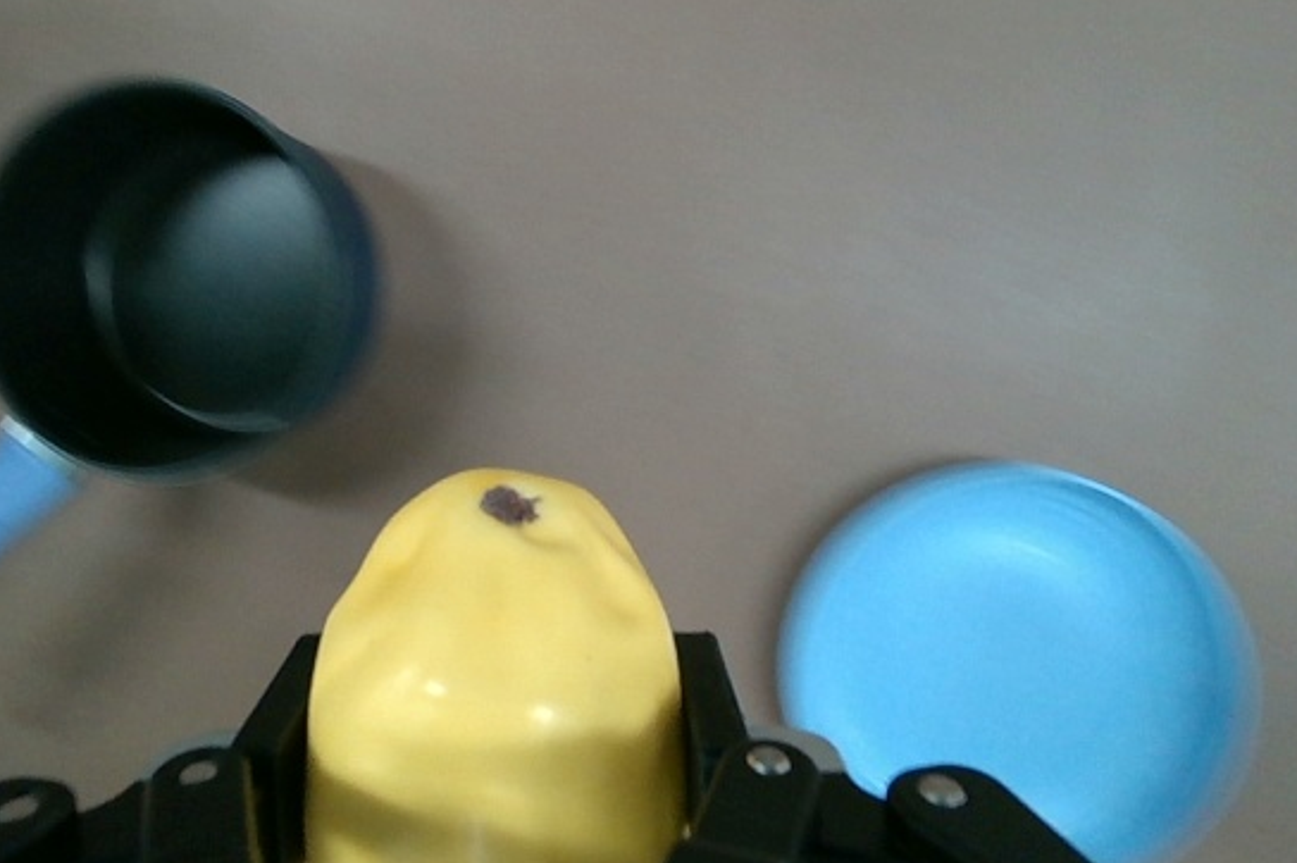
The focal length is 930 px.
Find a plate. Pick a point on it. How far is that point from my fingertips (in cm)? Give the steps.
Where the fingertips would meet: at (507, 675), depth ≈ 16.4 cm
Plate: at (1004, 621), depth ≈ 42.7 cm
Forward = object depth - fingertip depth = 42.7 - 16.4 = 26.3 cm
Right of the fingertips ≈ 21.4 cm
Down from the fingertips ≈ 7.1 cm
Total distance = √(forward² + right² + down²) = √(26.3² + 21.4² + 7.1²) = 34.6 cm
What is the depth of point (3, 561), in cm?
48.7
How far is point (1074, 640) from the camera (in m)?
0.424
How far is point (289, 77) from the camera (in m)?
0.456
